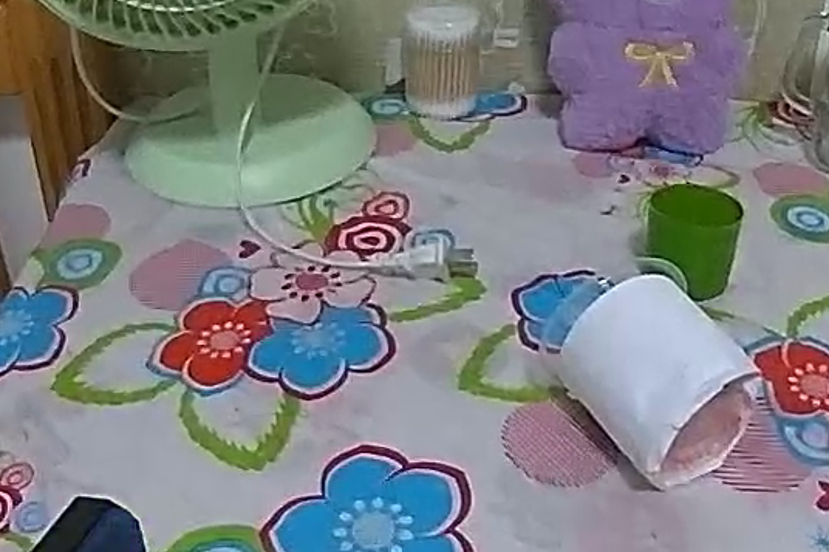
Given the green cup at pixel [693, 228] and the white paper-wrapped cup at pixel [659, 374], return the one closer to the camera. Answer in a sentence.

Of the green cup at pixel [693, 228] and the white paper-wrapped cup at pixel [659, 374], nearest the camera position is the white paper-wrapped cup.

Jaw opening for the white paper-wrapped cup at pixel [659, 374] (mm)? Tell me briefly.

The white paper-wrapped cup at pixel [659, 374] measures 64 millimeters across.

